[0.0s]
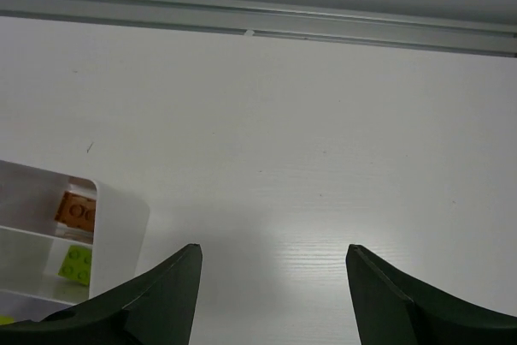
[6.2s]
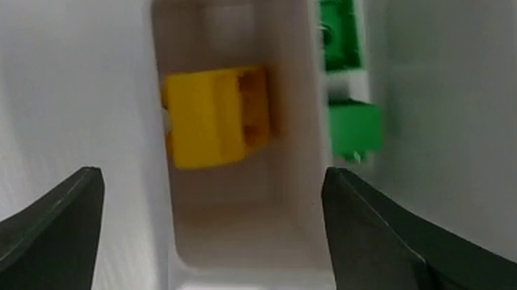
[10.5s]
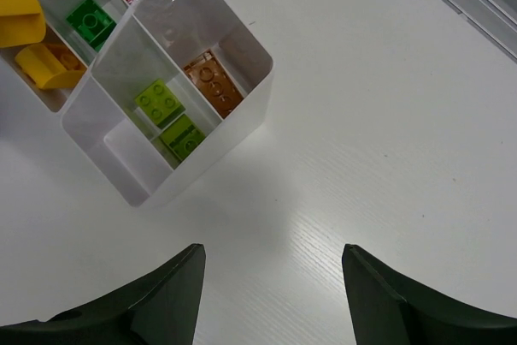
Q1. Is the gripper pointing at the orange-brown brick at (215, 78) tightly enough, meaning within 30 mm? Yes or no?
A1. No

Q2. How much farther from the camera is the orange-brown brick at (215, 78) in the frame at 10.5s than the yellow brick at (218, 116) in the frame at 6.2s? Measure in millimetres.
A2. 120

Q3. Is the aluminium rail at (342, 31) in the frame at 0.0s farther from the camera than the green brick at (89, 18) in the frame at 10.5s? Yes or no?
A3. Yes

